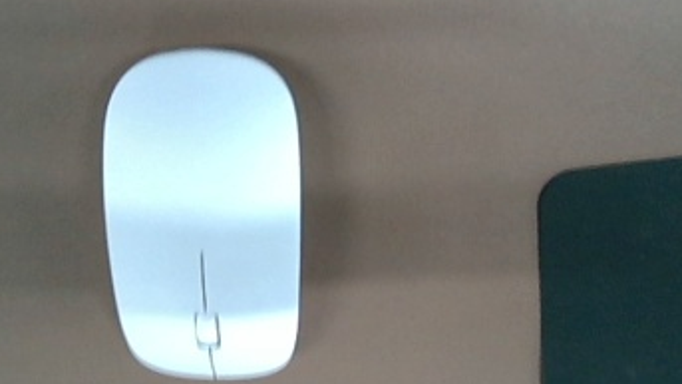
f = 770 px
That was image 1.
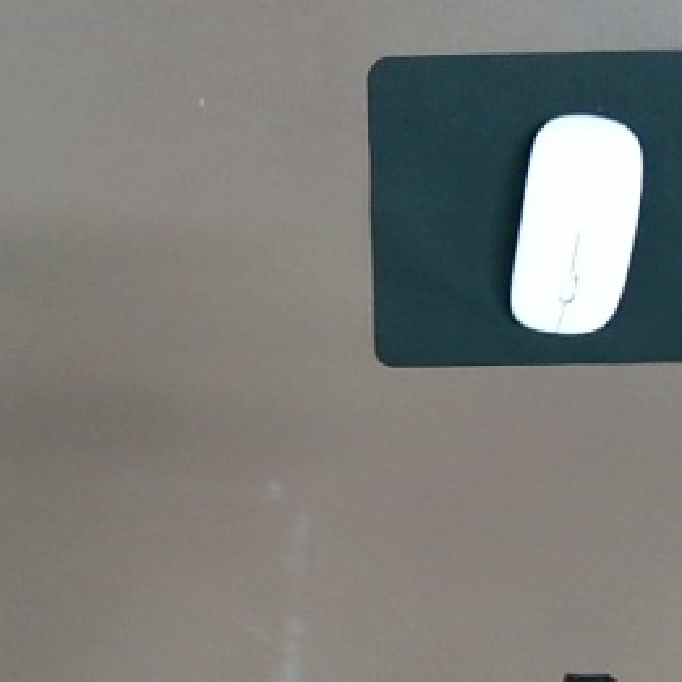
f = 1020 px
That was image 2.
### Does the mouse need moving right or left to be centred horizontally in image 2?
left

